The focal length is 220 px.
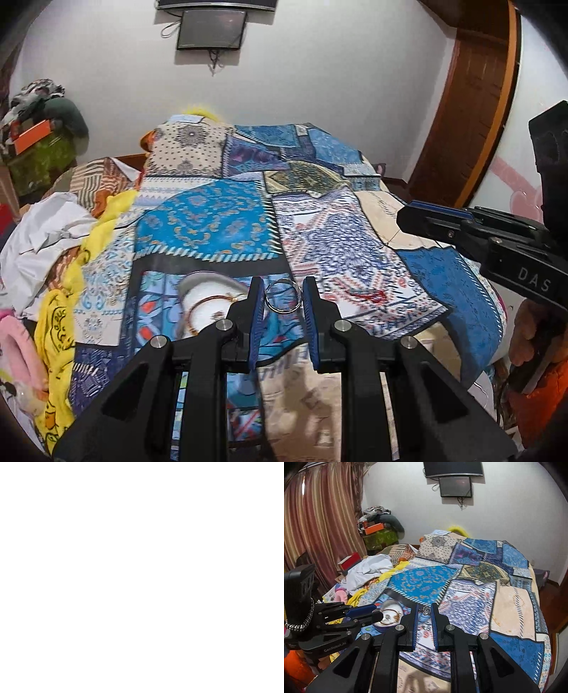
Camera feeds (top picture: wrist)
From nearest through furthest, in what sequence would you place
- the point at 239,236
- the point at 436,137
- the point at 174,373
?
the point at 174,373, the point at 239,236, the point at 436,137

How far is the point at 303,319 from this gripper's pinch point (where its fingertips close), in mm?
94

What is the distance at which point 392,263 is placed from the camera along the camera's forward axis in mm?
280

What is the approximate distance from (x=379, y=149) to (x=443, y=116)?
806 mm

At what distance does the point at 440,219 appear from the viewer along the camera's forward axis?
107mm

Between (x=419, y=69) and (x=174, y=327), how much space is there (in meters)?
2.366

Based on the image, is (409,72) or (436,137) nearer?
(409,72)

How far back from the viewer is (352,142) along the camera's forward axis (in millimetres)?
1735

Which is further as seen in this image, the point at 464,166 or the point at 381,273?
the point at 464,166

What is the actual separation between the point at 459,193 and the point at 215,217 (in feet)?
6.552

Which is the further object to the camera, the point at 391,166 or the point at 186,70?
the point at 391,166

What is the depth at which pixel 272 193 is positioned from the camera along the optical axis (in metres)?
0.449

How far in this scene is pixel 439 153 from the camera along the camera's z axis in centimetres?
164.1

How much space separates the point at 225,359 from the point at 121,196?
1.918 ft

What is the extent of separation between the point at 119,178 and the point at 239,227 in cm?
79.3

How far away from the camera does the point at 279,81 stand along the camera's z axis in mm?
1245

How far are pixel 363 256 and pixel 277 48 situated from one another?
1465mm

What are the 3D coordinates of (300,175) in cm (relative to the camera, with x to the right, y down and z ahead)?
(4.1, -14.1, 55.4)

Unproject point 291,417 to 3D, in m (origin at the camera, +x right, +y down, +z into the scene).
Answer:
(0.005, 0.150, 0.127)

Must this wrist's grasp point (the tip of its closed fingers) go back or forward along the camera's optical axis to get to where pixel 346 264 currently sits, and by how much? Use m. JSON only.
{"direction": "forward", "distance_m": 0.133}

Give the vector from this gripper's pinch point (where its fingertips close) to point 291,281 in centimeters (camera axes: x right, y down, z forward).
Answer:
(0.8, 3.2, 14.8)

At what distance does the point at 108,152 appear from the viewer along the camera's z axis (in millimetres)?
1141

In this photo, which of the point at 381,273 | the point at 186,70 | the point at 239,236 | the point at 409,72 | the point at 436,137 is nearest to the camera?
the point at 381,273

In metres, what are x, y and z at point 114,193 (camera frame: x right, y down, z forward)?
(-0.702, -0.147, 0.687)

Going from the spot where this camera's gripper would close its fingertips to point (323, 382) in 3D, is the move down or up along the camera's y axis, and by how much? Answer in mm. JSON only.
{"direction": "down", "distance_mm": 91}

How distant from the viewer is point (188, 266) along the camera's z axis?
261mm

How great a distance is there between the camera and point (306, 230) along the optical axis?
0.343m
